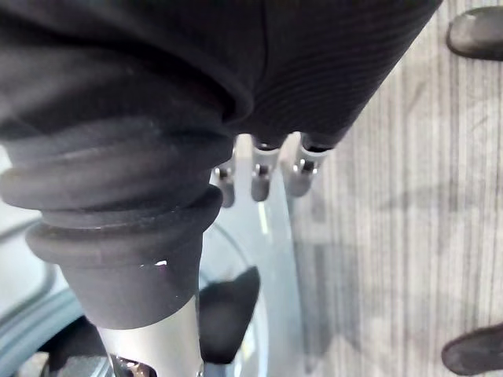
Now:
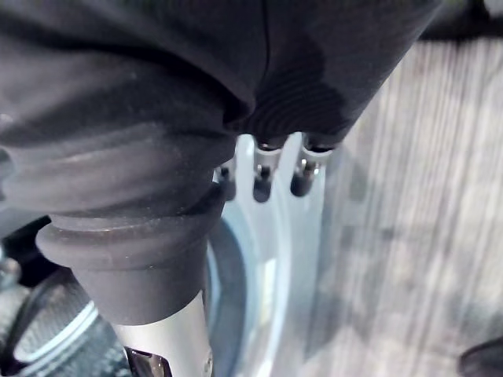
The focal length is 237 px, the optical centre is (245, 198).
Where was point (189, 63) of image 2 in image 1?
on the gripper
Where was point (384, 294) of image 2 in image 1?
[363, 302]
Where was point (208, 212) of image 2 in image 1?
on the gripper
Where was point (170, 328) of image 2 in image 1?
on the gripper
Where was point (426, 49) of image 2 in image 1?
hidden
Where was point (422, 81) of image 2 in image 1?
hidden
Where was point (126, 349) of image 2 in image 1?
on the gripper
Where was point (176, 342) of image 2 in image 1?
on the gripper
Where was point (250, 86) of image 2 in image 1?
on the gripper
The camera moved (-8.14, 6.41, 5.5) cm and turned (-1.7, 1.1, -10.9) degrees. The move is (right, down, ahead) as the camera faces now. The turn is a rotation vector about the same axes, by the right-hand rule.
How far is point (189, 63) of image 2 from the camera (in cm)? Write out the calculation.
Same point in image 1: it moves with the camera, so can't triangulate
Depth by eye ≈ 4.7 cm
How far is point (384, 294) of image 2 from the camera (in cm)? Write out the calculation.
Same point in image 1: (363, 302)
Lens distortion: small
With the camera's turn undone = (363, 302) rotated by (1.7, -1.1, 10.9) degrees = (335, 312)
Parallax in x = 335 - 384 = -49 px
Pixels from centre = 335 - 245 = 90 px
Depth = (focal length × move right - pixels from centre × move ahead) / parallax = (237 × (-8.14) - 90 × 5.5) / (-49) = (-1929.18 - 495) / (-49) = -2424.18 / (-49) = 49.5 cm
